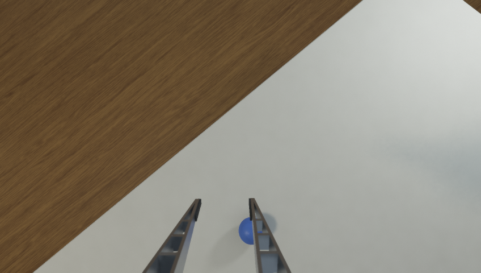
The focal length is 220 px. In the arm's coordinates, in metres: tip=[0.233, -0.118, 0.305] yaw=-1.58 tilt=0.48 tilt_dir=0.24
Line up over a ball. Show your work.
Ball: pixel (247, 231)
Where the gripper would land: (251, 183)
Error right in the picture ~ -0.006 m
Error up in the picture ~ -0.073 m
Picture right, in the arm's axes = (cos(yaw), sin(yaw)) = (cos(-1.58), sin(-1.58)) = (-0.009, -1.000)
Picture up, in the arm's axes = (-sin(yaw), cos(yaw)) = (1.000, -0.009)
Move = error right * picture right + error up * picture up = -0.006 * (-0.009, -1.000) + (-0.073) * (1.000, -0.009) = (-0.073, 0.007) m
Target = tip + move = (0.233, -0.118) + (-0.073, 0.007) = (0.160, -0.111) m
Distance to move = sqrt((-0.073)**2 + 0.007**2) = 0.073 m
Lined up before the move (within 0.02 m)? 0.073 >= 0.02, so no
